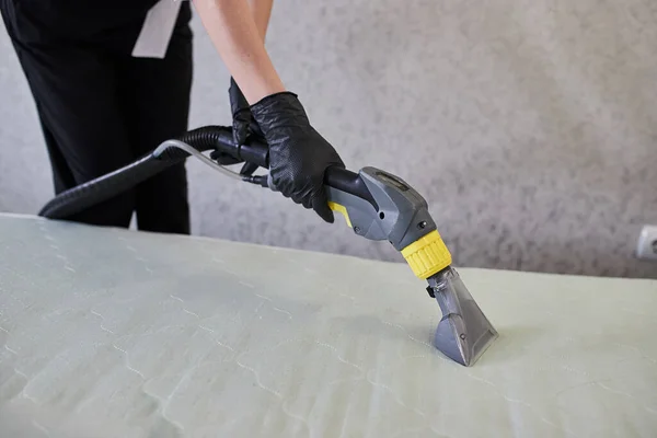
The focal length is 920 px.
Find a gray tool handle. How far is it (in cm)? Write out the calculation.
Location: (379, 205)
Endpoints: (325, 177), (430, 231)
Size in pixels = sqrt((430 - 325)^2 + (231 - 177)^2) = 118 px
Actual size: about 14.1 cm
Depth = focal length * actual size / size in pixels = 920 * 14.1 / 118 = 109.9 cm
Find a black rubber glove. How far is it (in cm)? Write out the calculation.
Location: (296, 152)
Endpoints: (272, 94), (326, 221)
Size in pixels = sqrt((326 - 272)^2 + (221 - 94)^2) = 138 px
Actual size: about 16.9 cm
Depth = focal length * actual size / size in pixels = 920 * 16.9 / 138 = 112.7 cm
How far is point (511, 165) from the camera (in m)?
1.563
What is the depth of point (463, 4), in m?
1.503
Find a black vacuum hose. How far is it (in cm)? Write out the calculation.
Location: (139, 172)
Endpoints: (38, 214), (231, 133)
Size in pixels = sqrt((231 - 38)^2 + (214 - 133)^2) = 209 px
Actual size: about 31.2 cm
Depth = focal length * actual size / size in pixels = 920 * 31.2 / 209 = 137.3 cm
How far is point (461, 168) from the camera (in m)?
1.591
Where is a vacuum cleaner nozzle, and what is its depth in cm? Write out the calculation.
Location: (459, 320)
Endpoints: (442, 271), (473, 364)
Size in pixels = sqrt((473 - 442)^2 + (364 - 271)^2) = 98 px
Actual size: about 11.9 cm
Depth = focal length * actual size / size in pixels = 920 * 11.9 / 98 = 111.7 cm
